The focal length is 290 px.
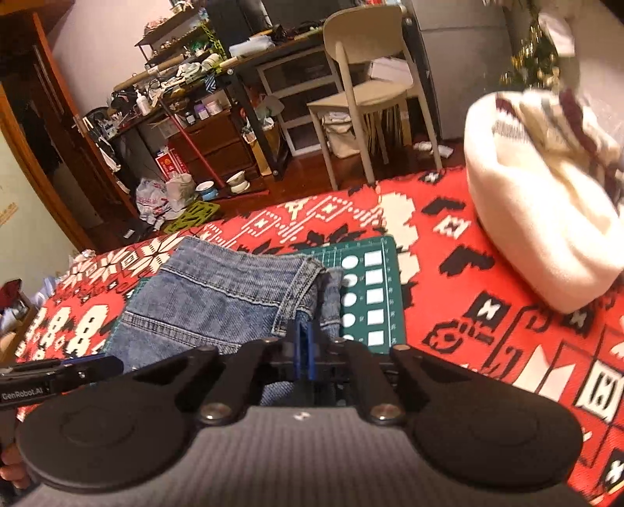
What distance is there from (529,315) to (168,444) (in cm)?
19.3

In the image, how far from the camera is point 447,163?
1207 millimetres

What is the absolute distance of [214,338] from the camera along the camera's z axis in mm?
180

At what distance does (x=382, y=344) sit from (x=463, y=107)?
153.3 cm

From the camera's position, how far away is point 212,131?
1611 mm

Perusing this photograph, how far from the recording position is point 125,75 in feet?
5.410

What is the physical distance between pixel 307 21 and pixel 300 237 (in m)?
1.806

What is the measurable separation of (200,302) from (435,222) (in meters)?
0.202

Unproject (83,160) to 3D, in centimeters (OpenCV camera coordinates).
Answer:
(-199.9, -87.9, 200.8)

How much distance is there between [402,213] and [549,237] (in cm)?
15.8

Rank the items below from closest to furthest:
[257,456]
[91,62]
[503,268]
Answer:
[257,456]
[503,268]
[91,62]

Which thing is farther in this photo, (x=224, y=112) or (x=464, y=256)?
(x=224, y=112)

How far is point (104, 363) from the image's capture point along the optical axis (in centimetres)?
18.7

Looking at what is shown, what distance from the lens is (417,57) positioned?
1112 millimetres

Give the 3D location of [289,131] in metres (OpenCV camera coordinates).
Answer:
(-0.073, -0.824, 1.790)

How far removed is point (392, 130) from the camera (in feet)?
4.656

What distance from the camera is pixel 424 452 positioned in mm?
40

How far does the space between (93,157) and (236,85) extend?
4.513 feet

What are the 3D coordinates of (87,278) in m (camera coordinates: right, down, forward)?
(-0.388, 0.041, 0.421)

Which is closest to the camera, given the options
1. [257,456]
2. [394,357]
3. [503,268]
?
[257,456]

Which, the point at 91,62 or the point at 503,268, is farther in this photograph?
the point at 91,62

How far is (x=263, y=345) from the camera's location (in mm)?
94

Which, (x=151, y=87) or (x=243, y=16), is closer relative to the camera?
(x=243, y=16)
